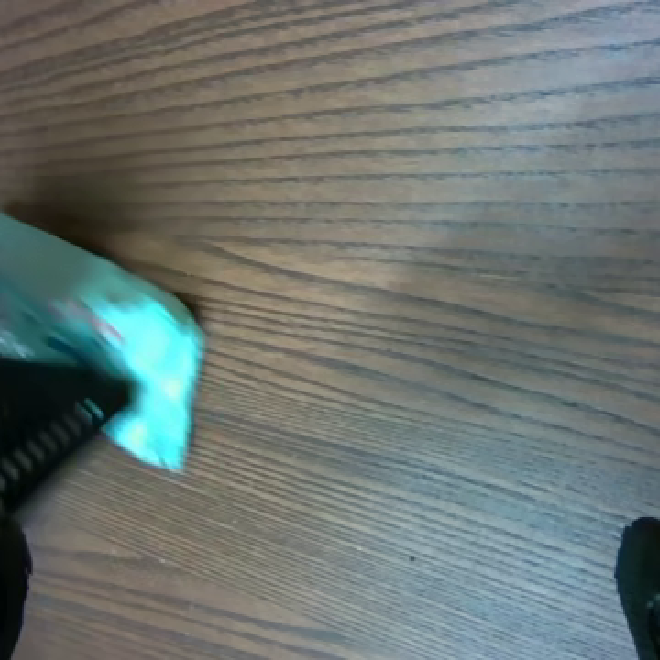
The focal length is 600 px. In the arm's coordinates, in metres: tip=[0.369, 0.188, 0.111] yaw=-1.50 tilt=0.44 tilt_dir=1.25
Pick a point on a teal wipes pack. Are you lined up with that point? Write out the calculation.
Teal wipes pack: pixel (54, 305)
Where the gripper would land: (476, 348)
Offset right in the image: about -0.163 m
Offset up in the image: about 0.005 m
Image right, in the arm's axes = (cos(yaw), sin(yaw)) = (cos(-1.50), sin(-1.50)) = (0.071, -0.997)
Image up, in the arm's axes = (-sin(yaw), cos(yaw)) = (0.997, 0.071)
Move = offset right * image right + offset up * image up = -0.163 * (0.071, -0.997) + 0.005 * (0.997, 0.071) = (-0.007, 0.163) m
Goal = tip + move = (0.369, 0.188) + (-0.007, 0.163) = (0.362, 0.351) m
Length of the move = sqrt((-0.007)^2 + 0.163^2) = 0.163 m
Lined up (within 0.02 m)? 0.163 >= 0.02, so no
